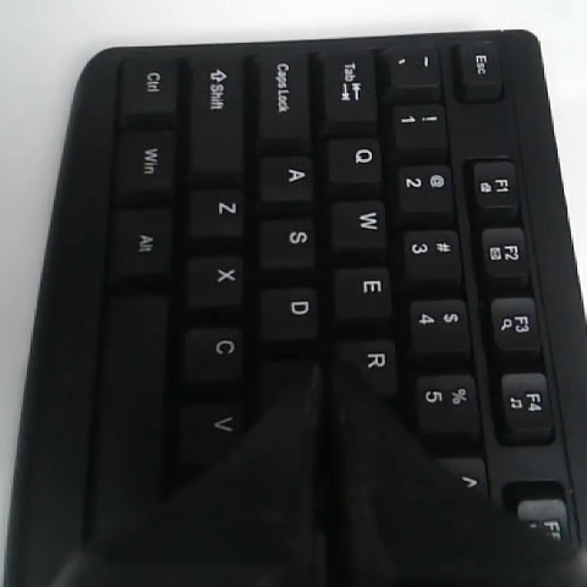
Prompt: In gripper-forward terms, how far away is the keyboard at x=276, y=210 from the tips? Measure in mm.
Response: It's 57mm.

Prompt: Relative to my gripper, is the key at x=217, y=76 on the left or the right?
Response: That's left.

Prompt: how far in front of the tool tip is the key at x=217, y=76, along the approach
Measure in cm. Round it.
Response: 8cm ahead.

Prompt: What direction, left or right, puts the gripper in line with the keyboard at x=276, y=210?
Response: I'm going with left.

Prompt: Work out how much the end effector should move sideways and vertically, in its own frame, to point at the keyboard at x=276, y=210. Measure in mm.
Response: It's 12mm to the left and 31mm up in the gripper's frame.

